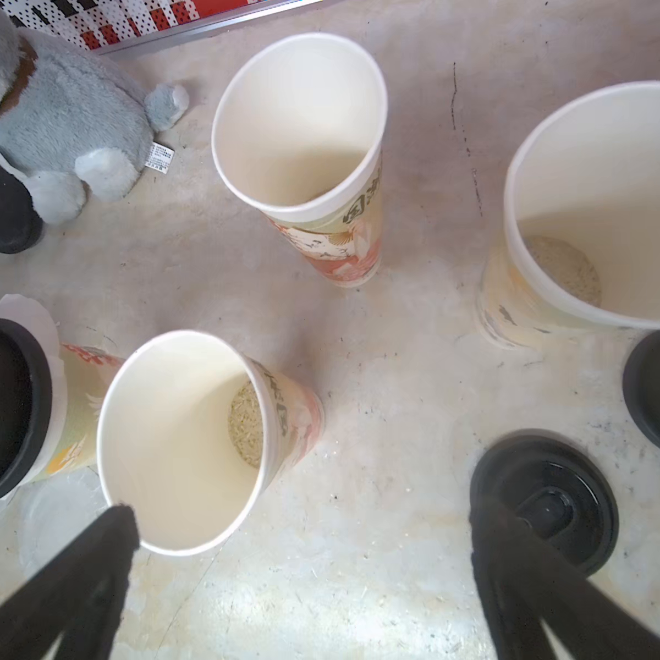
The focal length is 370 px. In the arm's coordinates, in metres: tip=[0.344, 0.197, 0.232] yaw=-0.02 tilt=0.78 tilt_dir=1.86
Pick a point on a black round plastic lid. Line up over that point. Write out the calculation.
Black round plastic lid: at (532, 471)
Spot straight below the gripper: (378, 467)
Error right in the picture ~ 0.106 m
Error up in the picture ~ 0.002 m
Picture right, in the arm's axes = (cos(yaw), sin(yaw)) = (cos(-0.02), sin(-0.02)) = (1.000, -0.020)
Picture up, in the arm's axes = (-sin(yaw), cos(yaw)) = (0.020, 1.000)
Move = error right * picture right + error up * picture up = 0.106 * (1.000, -0.020) + 0.002 * (0.020, 1.000) = (0.106, 0.000) m
Target = tip + move = (0.344, 0.197) + (0.106, 0.000) = (0.450, 0.197) m
Distance to move = sqrt(0.106**2 + 0.000**2) = 0.106 m
Lined up before moving (within 0.02 m)? 0.106 >= 0.02, so no
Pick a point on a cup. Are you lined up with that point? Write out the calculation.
Cup: at (301, 117)
Spot straight below the gripper: (378, 467)
Error right in the picture ~ -0.024 m
Error up in the picture ~ 0.195 m
Picture right, in the arm's axes = (cos(yaw), sin(yaw)) = (cos(-0.02), sin(-0.02)) = (1.000, -0.020)
Picture up, in the arm's axes = (-sin(yaw), cos(yaw)) = (0.020, 1.000)
Move = error right * picture right + error up * picture up = -0.024 * (1.000, -0.020) + 0.195 * (0.020, 1.000) = (-0.020, 0.195) m
Target = tip + move = (0.344, 0.197) + (-0.020, 0.195) = (0.324, 0.392) m
Distance to move = sqrt((-0.020)**2 + 0.195**2) = 0.196 m
Lined up (within 0.02 m)? 0.196 >= 0.02, so no
